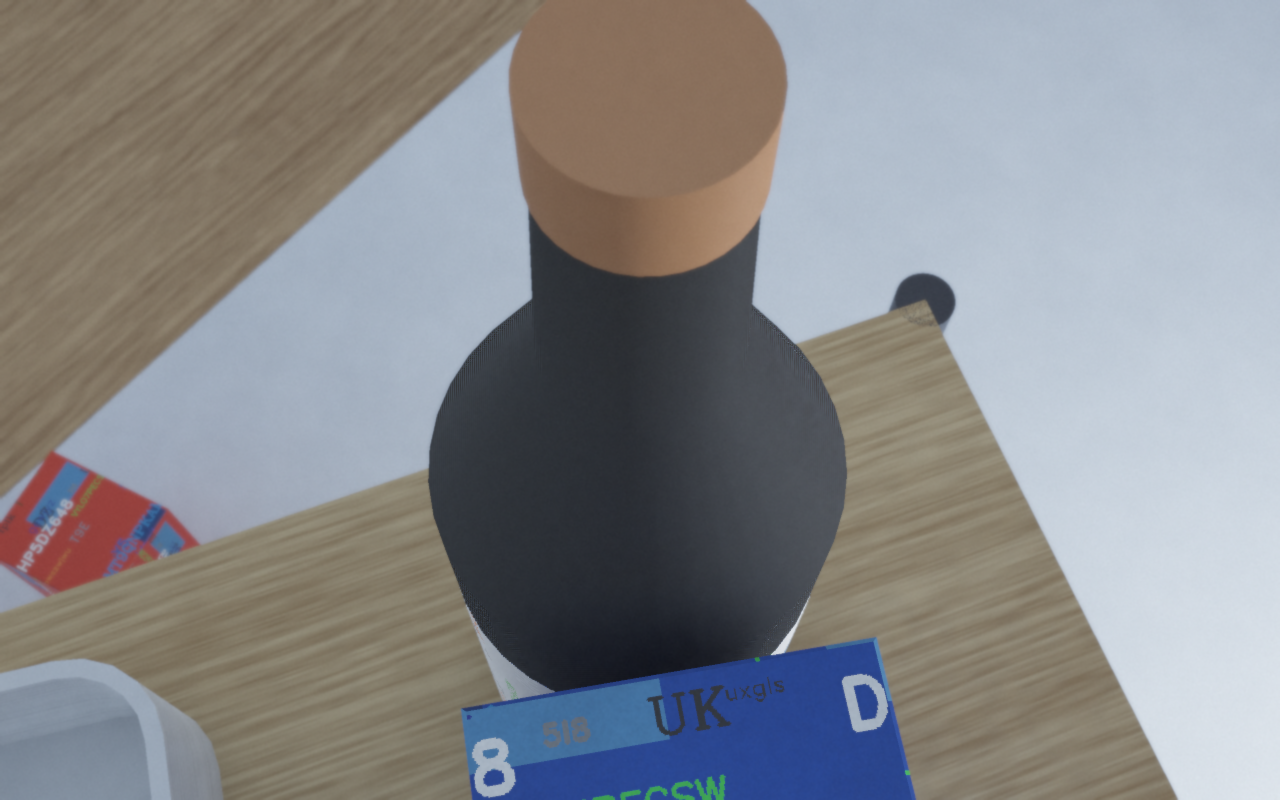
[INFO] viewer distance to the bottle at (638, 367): 0.184 metres
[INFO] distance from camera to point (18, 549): 0.770 metres
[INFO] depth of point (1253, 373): 0.961 metres
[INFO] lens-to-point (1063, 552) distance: 0.909 metres
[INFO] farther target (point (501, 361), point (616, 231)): Point (501, 361)
